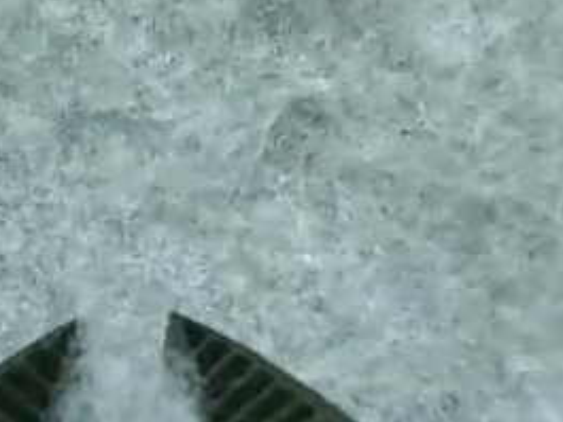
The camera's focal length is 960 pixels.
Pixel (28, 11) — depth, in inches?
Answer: 5.4 in
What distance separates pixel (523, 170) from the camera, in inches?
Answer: 5.6 in
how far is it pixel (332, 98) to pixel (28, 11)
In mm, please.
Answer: 46 mm
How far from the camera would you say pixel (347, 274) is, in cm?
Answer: 13.9 cm
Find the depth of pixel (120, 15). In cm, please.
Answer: 13.9 cm
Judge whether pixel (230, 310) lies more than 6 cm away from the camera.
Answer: yes
